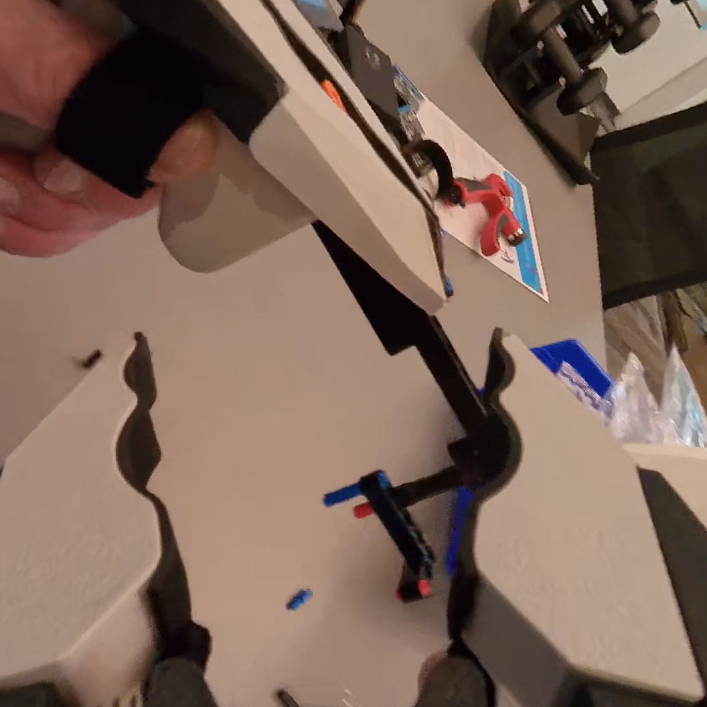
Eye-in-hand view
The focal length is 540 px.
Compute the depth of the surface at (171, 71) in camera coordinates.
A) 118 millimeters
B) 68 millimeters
A
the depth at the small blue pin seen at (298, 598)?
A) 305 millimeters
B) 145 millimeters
A
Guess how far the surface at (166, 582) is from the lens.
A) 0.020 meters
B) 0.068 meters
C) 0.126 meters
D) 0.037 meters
B
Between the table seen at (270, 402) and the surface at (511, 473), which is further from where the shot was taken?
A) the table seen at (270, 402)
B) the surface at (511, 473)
A
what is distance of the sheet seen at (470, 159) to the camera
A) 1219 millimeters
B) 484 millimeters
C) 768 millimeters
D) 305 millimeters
C
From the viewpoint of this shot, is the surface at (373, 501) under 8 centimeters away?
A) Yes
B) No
B
